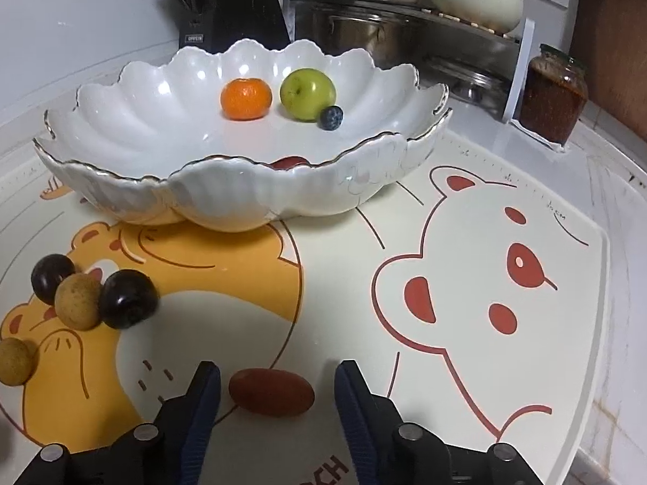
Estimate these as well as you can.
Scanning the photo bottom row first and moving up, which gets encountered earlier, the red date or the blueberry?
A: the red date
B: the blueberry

A

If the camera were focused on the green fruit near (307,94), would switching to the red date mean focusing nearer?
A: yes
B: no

A

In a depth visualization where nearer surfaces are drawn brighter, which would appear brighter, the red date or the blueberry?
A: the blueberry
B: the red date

B

